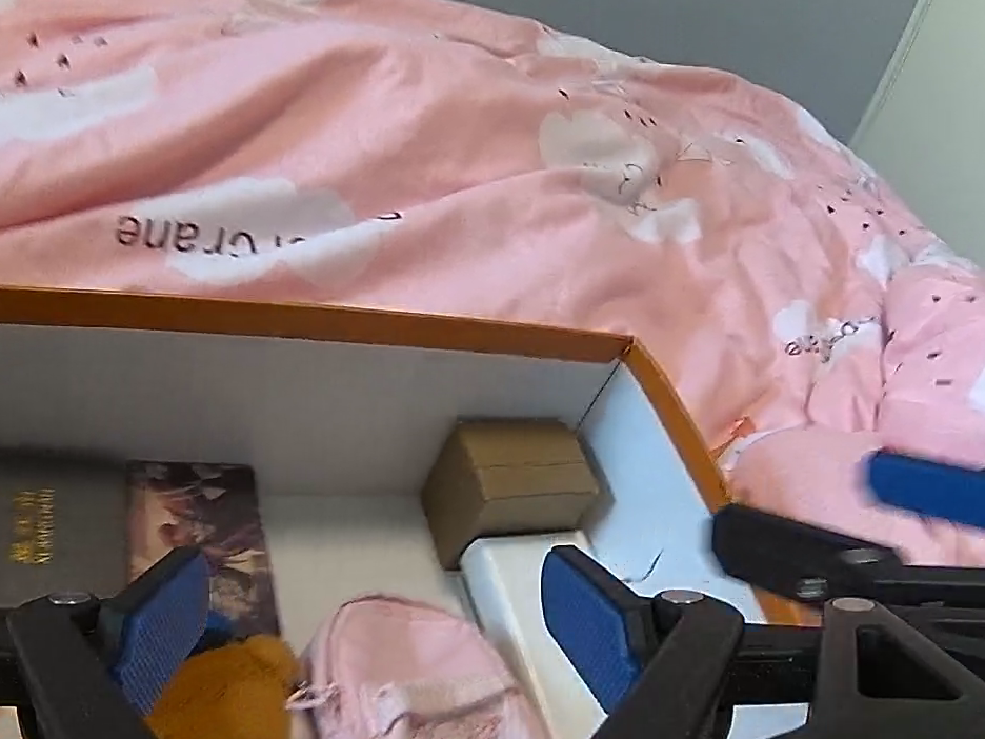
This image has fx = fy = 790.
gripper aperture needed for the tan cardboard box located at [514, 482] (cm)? 5.3 centimetres
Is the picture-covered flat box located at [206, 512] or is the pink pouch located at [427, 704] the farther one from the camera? the picture-covered flat box
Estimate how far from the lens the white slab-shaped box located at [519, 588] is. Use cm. 32.9 centimetres
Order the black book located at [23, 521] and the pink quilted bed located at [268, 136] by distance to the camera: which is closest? the black book
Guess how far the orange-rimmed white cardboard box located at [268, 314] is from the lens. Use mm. 284 millimetres
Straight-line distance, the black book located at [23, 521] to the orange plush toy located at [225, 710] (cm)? 11.3 centimetres
